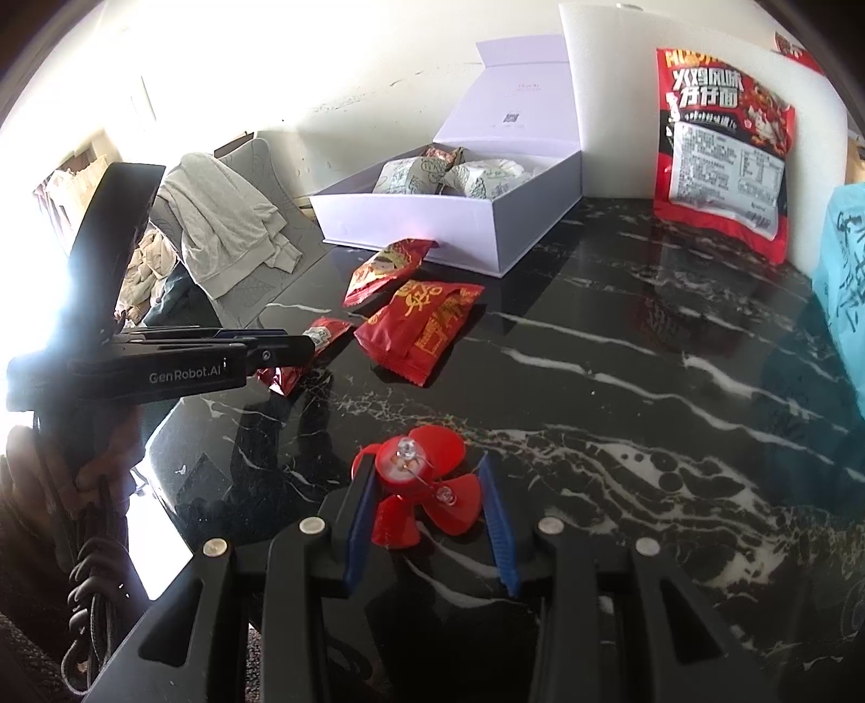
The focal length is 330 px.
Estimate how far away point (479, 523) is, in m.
0.12
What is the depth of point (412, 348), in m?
0.18
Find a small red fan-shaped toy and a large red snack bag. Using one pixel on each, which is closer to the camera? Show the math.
Small red fan-shaped toy: pixel (412, 464), depth ≈ 10.4 cm
Large red snack bag: pixel (412, 330), depth ≈ 18.0 cm
Compare the depths: 10.4 < 18.0
Closer to the camera: small red fan-shaped toy
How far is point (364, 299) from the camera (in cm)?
24.3
